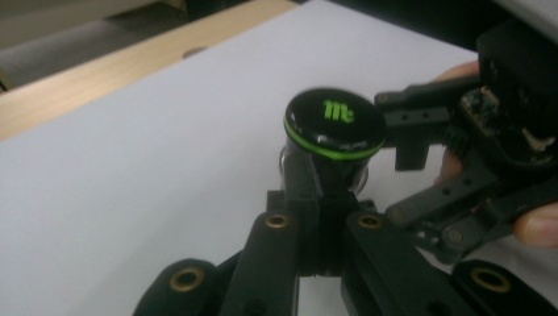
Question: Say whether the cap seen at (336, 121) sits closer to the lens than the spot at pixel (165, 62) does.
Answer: yes

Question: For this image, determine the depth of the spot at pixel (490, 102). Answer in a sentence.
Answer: The image puts the spot at pixel (490, 102) at a depth of 13.2 cm.

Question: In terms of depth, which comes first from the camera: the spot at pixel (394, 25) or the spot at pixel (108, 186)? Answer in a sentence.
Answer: The spot at pixel (394, 25) and the spot at pixel (108, 186) differ in depth, and the closer of them is the spot at pixel (108, 186).

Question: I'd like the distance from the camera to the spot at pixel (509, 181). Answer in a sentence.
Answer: The depth of the spot at pixel (509, 181) is 11.7 cm.

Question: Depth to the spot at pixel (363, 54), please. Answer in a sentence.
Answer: Relative to the camera, the spot at pixel (363, 54) sits at a depth of 37.7 cm.

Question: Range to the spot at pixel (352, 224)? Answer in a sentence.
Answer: The camera is separated from the spot at pixel (352, 224) by 6.8 cm.

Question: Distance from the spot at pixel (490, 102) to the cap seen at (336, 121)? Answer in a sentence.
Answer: The real-world distance between the cap seen at (336, 121) and the spot at pixel (490, 102) is approximately 8.8 cm.

